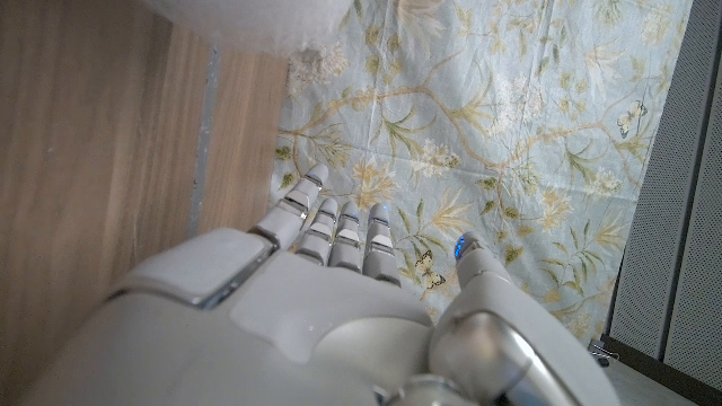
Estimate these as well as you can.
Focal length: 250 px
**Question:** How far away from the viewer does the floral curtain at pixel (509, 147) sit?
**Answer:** 20.9 inches

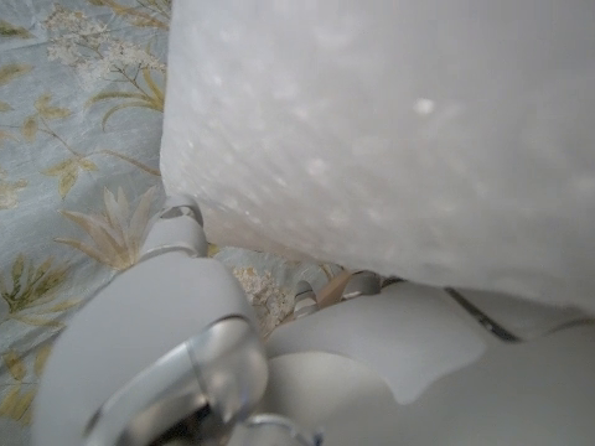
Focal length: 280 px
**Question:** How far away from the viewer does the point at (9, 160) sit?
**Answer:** 13.5 inches

